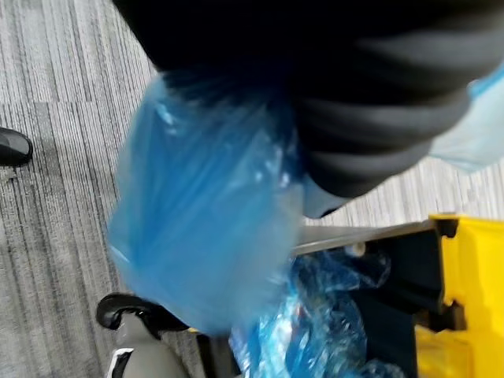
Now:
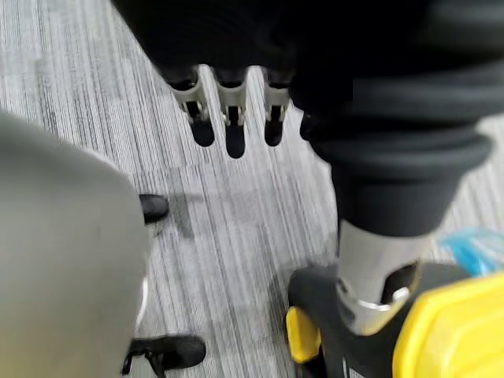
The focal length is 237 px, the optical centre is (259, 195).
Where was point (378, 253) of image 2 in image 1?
moved
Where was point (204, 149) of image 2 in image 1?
[85, 82]
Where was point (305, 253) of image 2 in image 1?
hidden
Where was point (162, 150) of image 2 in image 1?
[25, 78]
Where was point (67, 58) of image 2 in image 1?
out of view
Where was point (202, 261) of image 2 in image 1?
[75, 220]
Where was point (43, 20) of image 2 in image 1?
out of view
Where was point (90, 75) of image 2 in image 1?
out of view
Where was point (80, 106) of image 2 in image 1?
out of view
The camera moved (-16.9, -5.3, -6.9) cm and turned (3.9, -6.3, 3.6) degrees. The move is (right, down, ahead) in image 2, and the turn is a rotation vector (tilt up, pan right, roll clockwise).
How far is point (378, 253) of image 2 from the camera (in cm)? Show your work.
Same point in image 1: it moved, so can't triangulate
Estimated depth ≈ 8.4 cm
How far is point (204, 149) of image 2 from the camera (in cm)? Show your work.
Same point in image 1: (85, 82)
Lens distortion: small
With the camera's turn undone = (85, 82) rotated by (-3.9, 6.3, -3.6) degrees = (121, 117)
Disparity in x = 121 - 204 = -83 px
Pixels from centre = 121 - 259 = -138 px
Depth = (focal length × move right - pixels from centre × move ahead) / disparity = (237 × (-16.9) - (-138) × (-6.9)) / (-83) = (-4005.3 - 952.2) / (-83) = -4957.5 / (-83) = 59.7 cm
